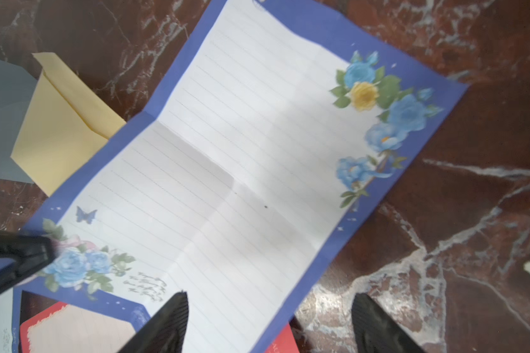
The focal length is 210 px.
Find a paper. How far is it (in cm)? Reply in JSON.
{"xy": [219, 202], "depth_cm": 16.3}
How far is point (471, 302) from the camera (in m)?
0.12
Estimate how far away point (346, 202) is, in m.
0.14
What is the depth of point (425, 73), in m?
0.13
